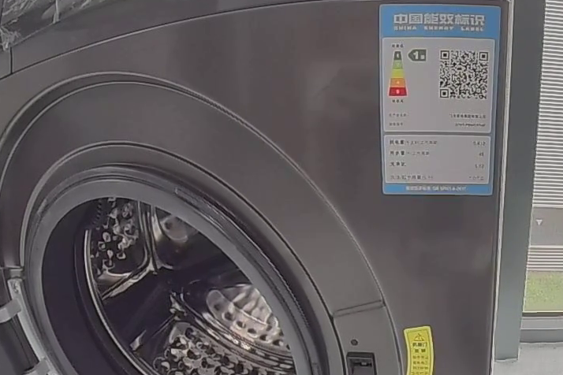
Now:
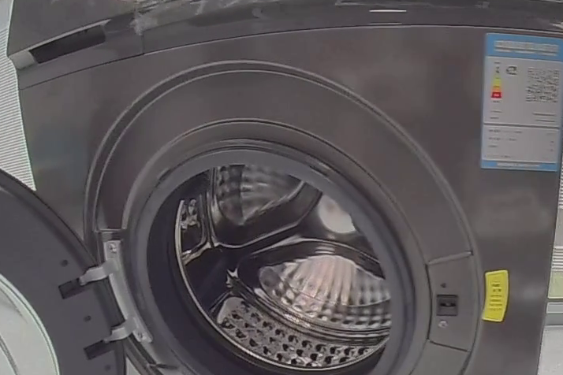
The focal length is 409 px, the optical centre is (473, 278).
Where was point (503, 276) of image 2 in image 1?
[425, 333]
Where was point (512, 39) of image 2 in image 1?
[418, 11]
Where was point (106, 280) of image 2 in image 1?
[13, 321]
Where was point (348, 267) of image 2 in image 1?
hidden
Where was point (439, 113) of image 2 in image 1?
[322, 121]
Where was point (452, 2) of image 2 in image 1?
out of view
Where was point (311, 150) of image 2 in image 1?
[182, 176]
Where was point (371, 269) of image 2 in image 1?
hidden
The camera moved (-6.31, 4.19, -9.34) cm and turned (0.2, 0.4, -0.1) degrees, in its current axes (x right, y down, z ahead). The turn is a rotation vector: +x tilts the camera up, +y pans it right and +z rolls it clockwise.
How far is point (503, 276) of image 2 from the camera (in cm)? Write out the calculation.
In image 1: (425, 333)
Lens distortion: small
Without the rotation = (425, 333) rotated by (-0.2, -0.4, 0.1) degrees = (422, 334)
Parallax in x = 422 - 503 = -81 px
Pixels from centre = 422 - 473 = -51 px
Depth = (focal length × move right - pixels from centre × move ahead) / parallax = (409 × (-6.31) - (-51) × (-9.34)) / (-81) = (-2580.79 - 476.34) / (-81) = -3057.13 / (-81) = 37.7 cm
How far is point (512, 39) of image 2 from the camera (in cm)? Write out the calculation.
In image 1: (418, 11)
Lens distortion: too large to triangulate
Depth by eye ≈ 29.4 cm
